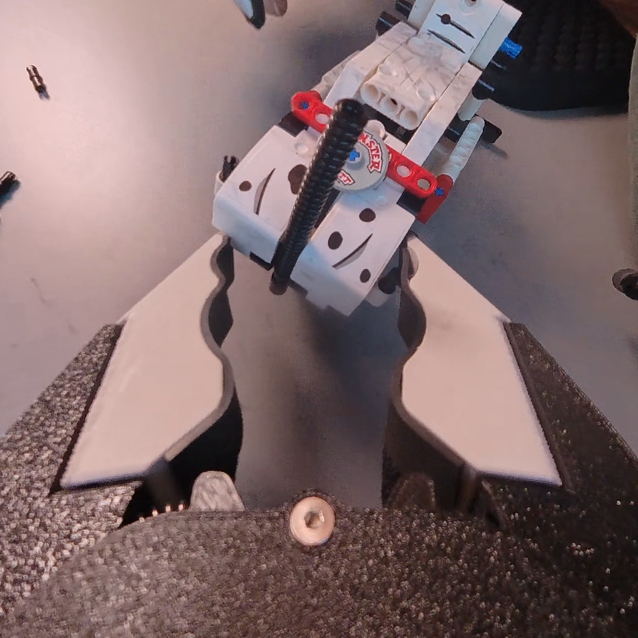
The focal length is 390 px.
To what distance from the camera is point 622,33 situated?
30.0 centimetres

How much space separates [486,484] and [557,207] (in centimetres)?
24.1

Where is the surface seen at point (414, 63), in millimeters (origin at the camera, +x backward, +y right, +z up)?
(-132, 35, 95)

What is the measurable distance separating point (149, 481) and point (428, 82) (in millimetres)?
146

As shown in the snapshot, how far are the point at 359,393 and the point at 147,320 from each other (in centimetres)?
10.8

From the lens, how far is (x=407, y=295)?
0.108 m

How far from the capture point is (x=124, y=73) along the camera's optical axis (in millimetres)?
209

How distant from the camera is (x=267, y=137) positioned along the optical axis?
11.7cm

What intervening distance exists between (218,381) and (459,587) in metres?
0.051

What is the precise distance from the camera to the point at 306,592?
50mm

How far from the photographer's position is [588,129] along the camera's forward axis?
0.278 meters

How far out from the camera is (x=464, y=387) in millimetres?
78

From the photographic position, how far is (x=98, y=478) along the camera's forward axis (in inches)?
2.54

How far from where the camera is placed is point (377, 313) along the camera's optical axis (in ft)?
0.632

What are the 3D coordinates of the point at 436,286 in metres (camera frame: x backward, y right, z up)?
(-0.105, 0.032, 0.010)

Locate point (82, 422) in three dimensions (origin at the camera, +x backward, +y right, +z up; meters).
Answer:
(-0.072, -0.042, -0.018)

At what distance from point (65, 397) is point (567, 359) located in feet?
0.727

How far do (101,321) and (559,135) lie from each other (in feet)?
1.047
